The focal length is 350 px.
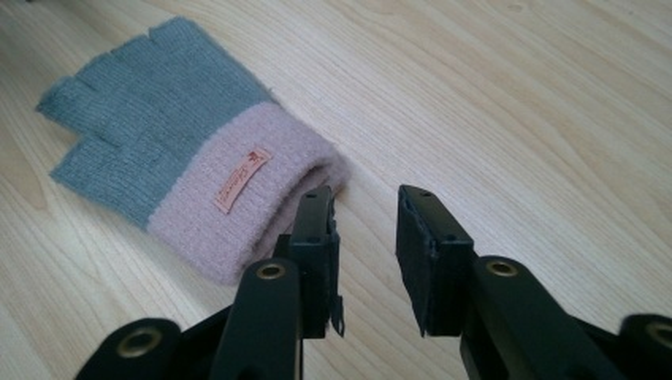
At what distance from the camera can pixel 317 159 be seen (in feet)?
0.500

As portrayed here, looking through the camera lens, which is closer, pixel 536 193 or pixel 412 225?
pixel 412 225

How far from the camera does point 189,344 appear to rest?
2.42 inches

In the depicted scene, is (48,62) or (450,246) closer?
(450,246)

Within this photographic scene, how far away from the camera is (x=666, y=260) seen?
17.7 centimetres

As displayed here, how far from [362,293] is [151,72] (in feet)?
0.567

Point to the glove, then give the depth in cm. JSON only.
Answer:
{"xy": [175, 173], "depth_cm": 16.7}

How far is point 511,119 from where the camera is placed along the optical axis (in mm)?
204

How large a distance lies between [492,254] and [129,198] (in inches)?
7.18

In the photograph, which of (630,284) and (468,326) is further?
(630,284)

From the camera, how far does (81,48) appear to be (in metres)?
0.220

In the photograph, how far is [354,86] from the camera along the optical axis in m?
0.211

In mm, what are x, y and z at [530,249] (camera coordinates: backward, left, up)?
(-178, -101, -31)

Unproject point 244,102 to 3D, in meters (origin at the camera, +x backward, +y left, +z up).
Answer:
(-0.191, 0.050, 0.049)

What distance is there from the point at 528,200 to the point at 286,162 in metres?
0.134

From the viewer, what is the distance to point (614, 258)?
17.7 centimetres

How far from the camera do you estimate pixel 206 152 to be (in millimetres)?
158

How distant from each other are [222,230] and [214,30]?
15.1cm
